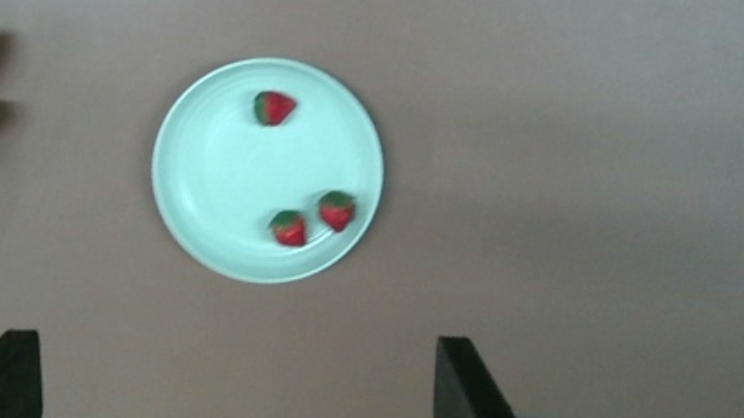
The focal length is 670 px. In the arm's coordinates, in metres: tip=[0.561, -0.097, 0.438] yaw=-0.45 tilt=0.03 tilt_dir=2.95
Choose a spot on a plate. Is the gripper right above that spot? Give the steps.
Plate: pixel (228, 172)
Going straight down, the gripper lands at: (285, 142)
Gap right in the picture ≈ -0.052 m
Gap up in the picture ≈ -0.027 m
Picture right, in the arm's axes = (cos(yaw), sin(yaw)) = (cos(-0.45), sin(-0.45)) = (0.900, -0.435)
Picture up, in the arm's axes = (-sin(yaw), cos(yaw)) = (0.435, 0.900)
Move = gap right × picture right + gap up × picture up = -0.052 × (0.900, -0.435) + (-0.027) × (0.435, 0.900) = (-0.059, -0.002) m
New position = tip + move = (0.561, -0.097) + (-0.059, -0.002) = (0.502, -0.099) m
Distance to move = √((-0.059)² + (-0.002)²) = 0.059 m
Lined up (within 0.02 m)? 0.059 ≥ 0.02, so no
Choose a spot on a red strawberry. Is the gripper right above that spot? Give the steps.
Red strawberry: pixel (335, 207)
Going straight down, the gripper lands at: (285, 142)
Gap right in the picture ≈ 0.043 m
Gap up in the picture ≈ -0.055 m
Picture right, in the arm's axes = (cos(yaw), sin(yaw)) = (cos(-0.45), sin(-0.45)) = (0.900, -0.435)
Picture up, in the arm's axes = (-sin(yaw), cos(yaw)) = (0.435, 0.900)
Move = gap right × picture right + gap up × picture up = 0.043 × (0.900, -0.435) + (-0.055) × (0.435, 0.900) = (0.015, -0.068) m
New position = tip + move = (0.561, -0.097) + (0.015, -0.068) = (0.576, -0.165) m
Distance to move = √(0.015² + (-0.068)²) = 0.070 m
Lined up (within 0.02 m)? 0.070 ≥ 0.02, so no
